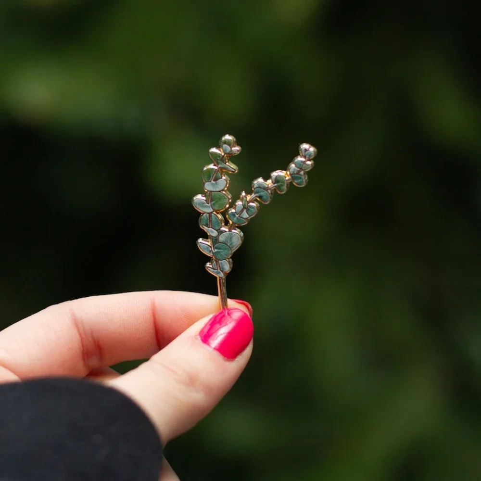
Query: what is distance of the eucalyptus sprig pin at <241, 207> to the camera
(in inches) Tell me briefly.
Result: Around 8.0 inches.
